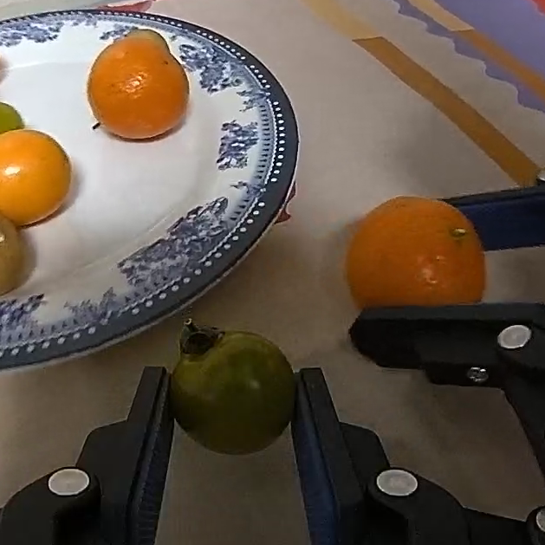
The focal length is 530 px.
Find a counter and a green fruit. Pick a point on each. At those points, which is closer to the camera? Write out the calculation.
Counter: at (411, 145), depth ≈ 22.3 cm
Green fruit: at (231, 399), depth ≈ 10.8 cm
Compare the depths: 10.8 < 22.3
Closer: green fruit
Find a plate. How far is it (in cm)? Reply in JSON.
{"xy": [256, 145], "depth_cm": 19.6}
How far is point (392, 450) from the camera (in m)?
0.133
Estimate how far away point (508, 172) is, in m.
0.217
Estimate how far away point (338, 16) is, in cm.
30.5
